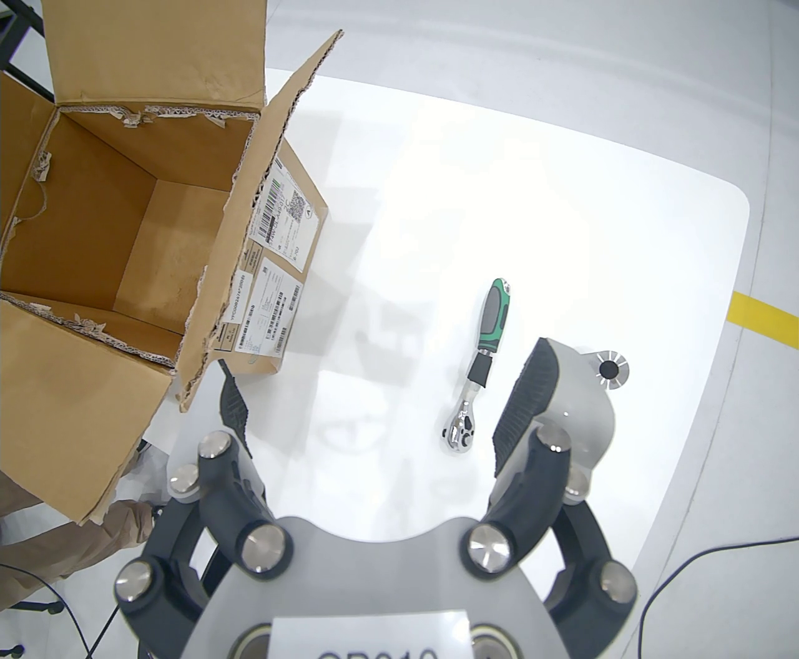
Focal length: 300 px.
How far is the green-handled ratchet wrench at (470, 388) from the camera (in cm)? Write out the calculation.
Actual size ≈ 20.4 cm
Opposite edges: (453, 451), (501, 278)
Apparent size = √((501 - 453)² + (451 - 278)²) = 180 px
Depth = focal length × actual size / apparent size = 300 × 20.4 / 180 = 34.0 cm
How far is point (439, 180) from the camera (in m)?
0.39
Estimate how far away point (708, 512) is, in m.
0.76
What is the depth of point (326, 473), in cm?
36.6
